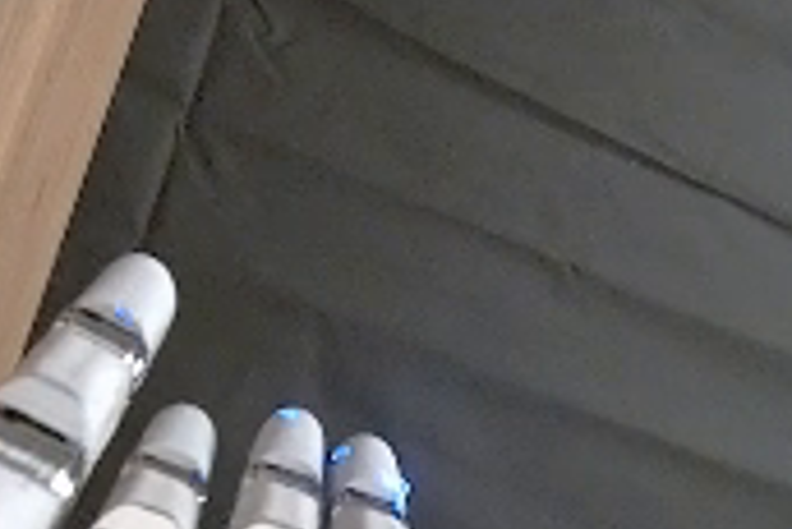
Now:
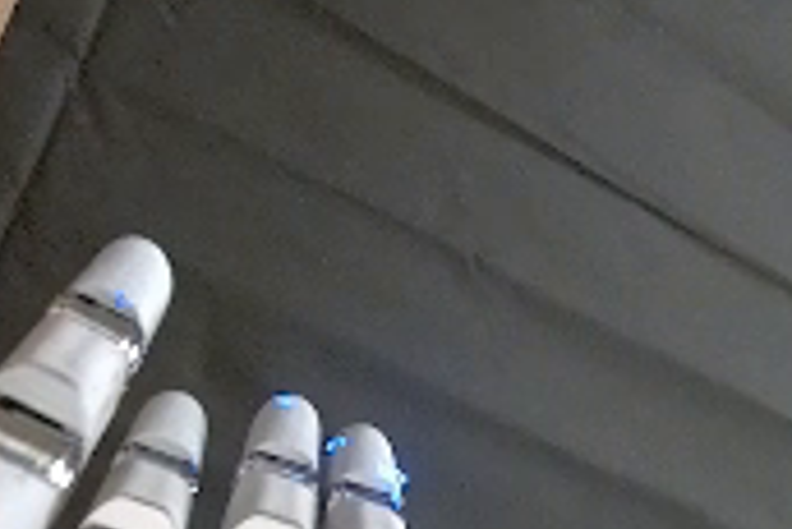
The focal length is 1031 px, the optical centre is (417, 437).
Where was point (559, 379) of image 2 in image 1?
[657, 373]
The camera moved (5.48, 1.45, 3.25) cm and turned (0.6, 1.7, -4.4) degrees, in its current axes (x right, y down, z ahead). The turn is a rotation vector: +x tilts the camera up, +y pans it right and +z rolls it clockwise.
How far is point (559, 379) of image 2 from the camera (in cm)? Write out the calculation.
Match in image 1: (657, 373)
Lens distortion: small
Without the rotation = (657, 373) rotated by (-0.6, -1.7, 4.4) degrees = (629, 401)
Disparity in x = 629 − 559 = 70 px
Pixels from centre = 629 − 417 = 212 px
Depth = (focal length × move right − pixels from centre × move ahead) / disparity = (1031 × 5.48 − 212 × 3.25) / 70 = (5649.88 − 689) / 70 = 4960.88 / 70 = 70.9 cm
